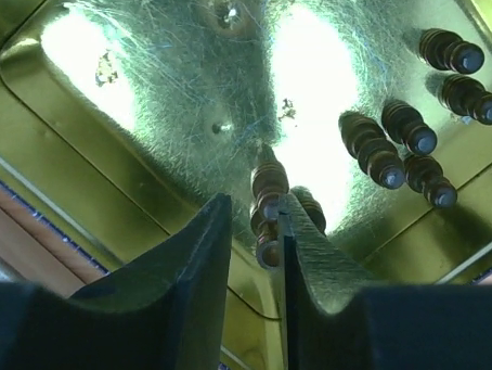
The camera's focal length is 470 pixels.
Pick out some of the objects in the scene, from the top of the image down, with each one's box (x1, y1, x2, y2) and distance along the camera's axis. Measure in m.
1. dark metal bolt: [419, 29, 484, 74], 0.170 m
2. dark metal bolt: [381, 100, 438, 155], 0.181 m
3. dark metal bolt: [339, 113, 405, 189], 0.180 m
4. dark metal bolt: [404, 155, 457, 208], 0.189 m
5. dark metal bolt: [251, 161, 289, 221], 0.190 m
6. dark metal bolt: [250, 210, 280, 269], 0.179 m

